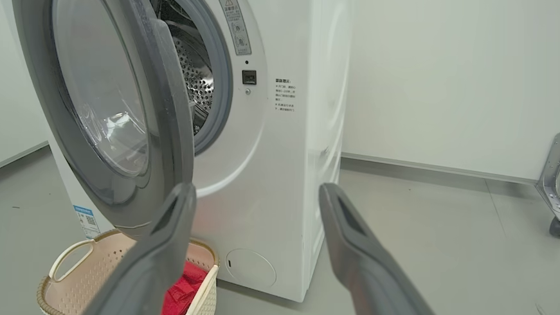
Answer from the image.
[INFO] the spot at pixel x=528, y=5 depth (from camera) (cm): 75.7
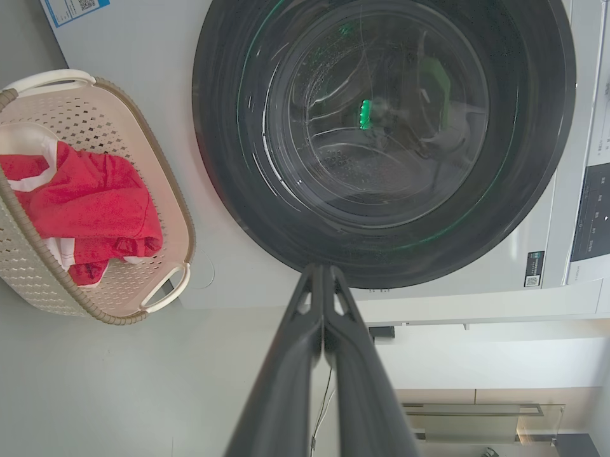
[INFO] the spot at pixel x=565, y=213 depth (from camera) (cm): 40.4
